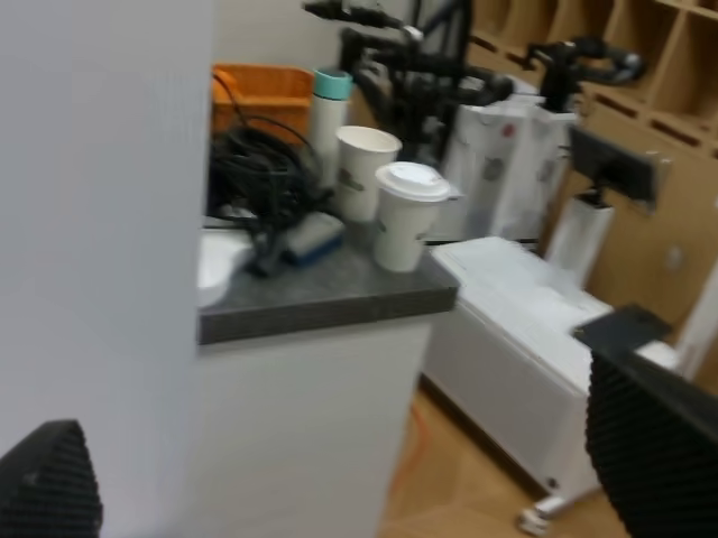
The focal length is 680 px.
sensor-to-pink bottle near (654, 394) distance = not in this picture
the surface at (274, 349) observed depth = 77.0 cm
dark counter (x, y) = (325, 287)
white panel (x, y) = (101, 224)
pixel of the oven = not in frame
